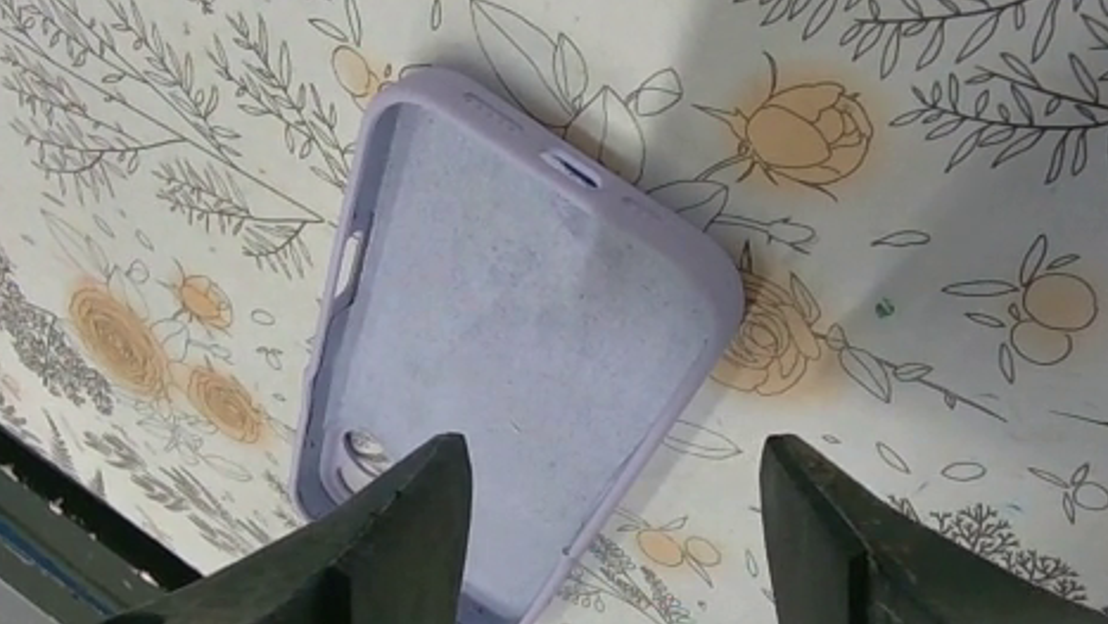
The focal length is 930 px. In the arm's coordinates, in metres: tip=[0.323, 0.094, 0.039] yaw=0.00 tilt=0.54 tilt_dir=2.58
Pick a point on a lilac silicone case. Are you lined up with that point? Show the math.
Lilac silicone case: at (518, 304)
Going straight down, the gripper lands at: (684, 362)
Error right in the picture: about -0.035 m
Error up in the picture: about 0.002 m
Picture right, in the arm's axes = (cos(yaw), sin(yaw)) = (cos(0.00), sin(0.00)) = (1.000, 0.000)
Picture up, in the arm's axes = (-sin(yaw), cos(yaw)) = (0.000, 1.000)
Move = error right * picture right + error up * picture up = -0.035 * (1.000, 0.000) + 0.002 * (0.000, 1.000) = (-0.035, 0.002) m
Target = tip + move = (0.323, 0.094) + (-0.035, 0.002) = (0.288, 0.096) m
Length of the move = sqrt((-0.035)^2 + 0.002^2) = 0.035 m
Lined up (within 0.02 m)? 0.035 >= 0.02, so no
